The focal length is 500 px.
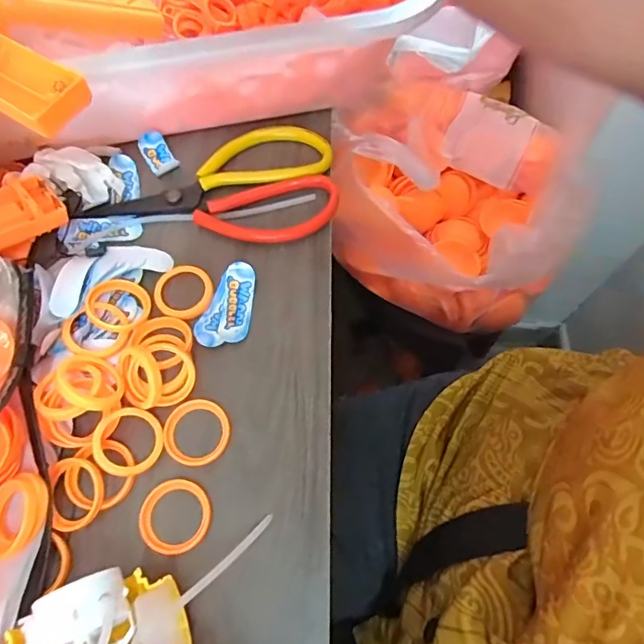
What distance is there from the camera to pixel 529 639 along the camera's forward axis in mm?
206

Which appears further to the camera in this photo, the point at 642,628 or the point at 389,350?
the point at 389,350

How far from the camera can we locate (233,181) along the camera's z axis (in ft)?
1.08

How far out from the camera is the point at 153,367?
268 millimetres

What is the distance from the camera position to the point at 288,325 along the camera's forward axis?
0.968 feet

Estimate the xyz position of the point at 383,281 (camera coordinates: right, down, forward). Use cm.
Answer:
(6.8, -4.5, 55.8)

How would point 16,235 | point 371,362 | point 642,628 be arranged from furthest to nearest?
point 371,362 → point 16,235 → point 642,628

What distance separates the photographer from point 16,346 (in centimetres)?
25.0

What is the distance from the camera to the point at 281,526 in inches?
10.12

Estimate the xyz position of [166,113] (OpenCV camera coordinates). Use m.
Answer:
(-0.101, -0.136, 0.326)

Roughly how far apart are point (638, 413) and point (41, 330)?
0.930 feet

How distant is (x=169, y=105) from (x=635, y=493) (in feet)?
1.04

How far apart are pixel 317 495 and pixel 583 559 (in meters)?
0.13

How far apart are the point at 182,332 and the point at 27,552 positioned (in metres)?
0.13

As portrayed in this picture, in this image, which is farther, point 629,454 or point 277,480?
point 277,480

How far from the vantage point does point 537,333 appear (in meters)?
1.02

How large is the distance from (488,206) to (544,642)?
49.6 centimetres

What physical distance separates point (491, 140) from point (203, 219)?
0.42m

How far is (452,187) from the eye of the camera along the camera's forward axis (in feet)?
2.00

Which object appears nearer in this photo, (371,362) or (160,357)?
(160,357)

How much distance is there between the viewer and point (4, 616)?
226 mm

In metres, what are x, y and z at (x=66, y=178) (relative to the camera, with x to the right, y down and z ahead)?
(-0.160, -0.090, 0.314)

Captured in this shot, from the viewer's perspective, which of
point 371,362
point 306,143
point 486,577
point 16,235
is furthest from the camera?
point 371,362
